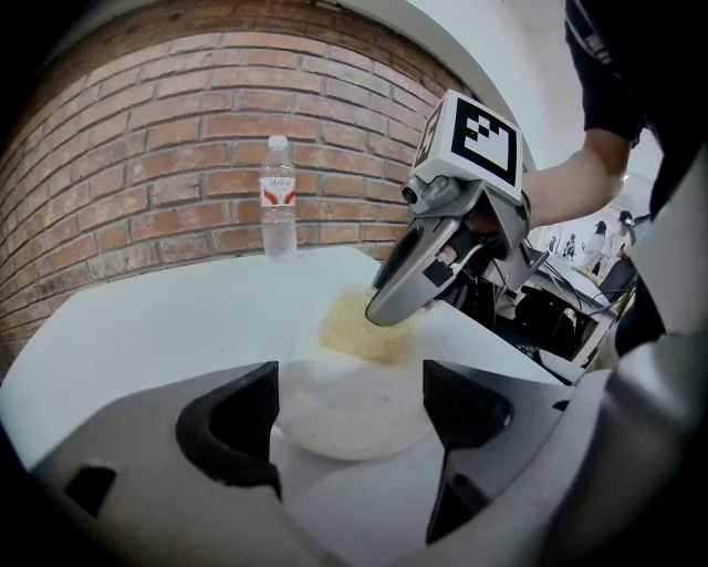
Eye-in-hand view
farther item, the yellow sponge at (356,328) vs the white plate at (344,419) = yellow sponge
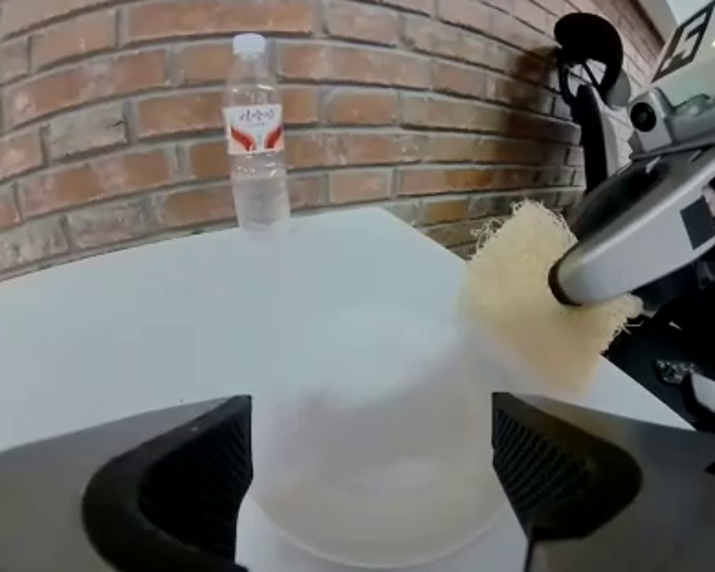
farther item, pixel (406,435) vs pixel (213,272) = pixel (213,272)
